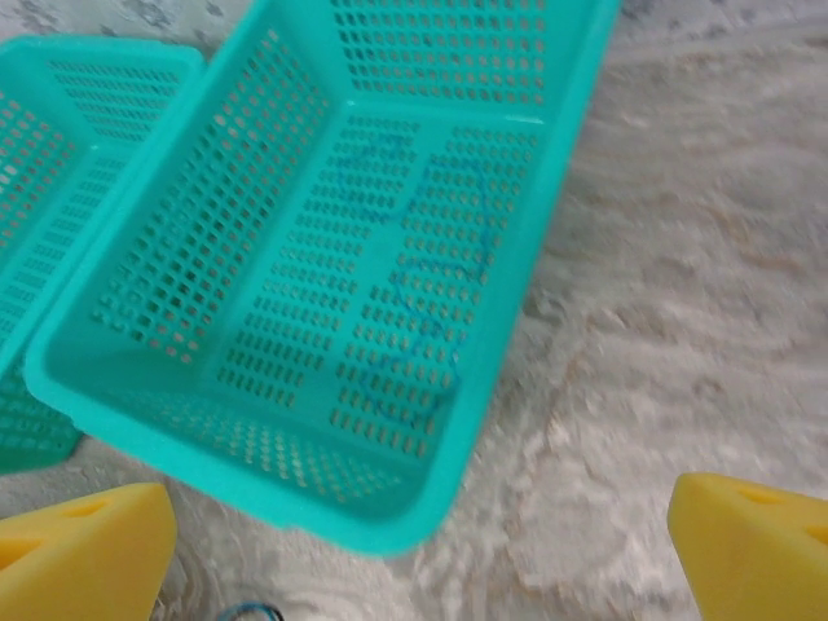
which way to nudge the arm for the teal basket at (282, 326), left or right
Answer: It's left for the teal basket at (282, 326).
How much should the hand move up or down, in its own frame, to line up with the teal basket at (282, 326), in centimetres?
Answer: Move the gripper 9.7 centimetres down.
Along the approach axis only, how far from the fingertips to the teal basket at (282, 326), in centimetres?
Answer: Around 26.3 centimetres to go.
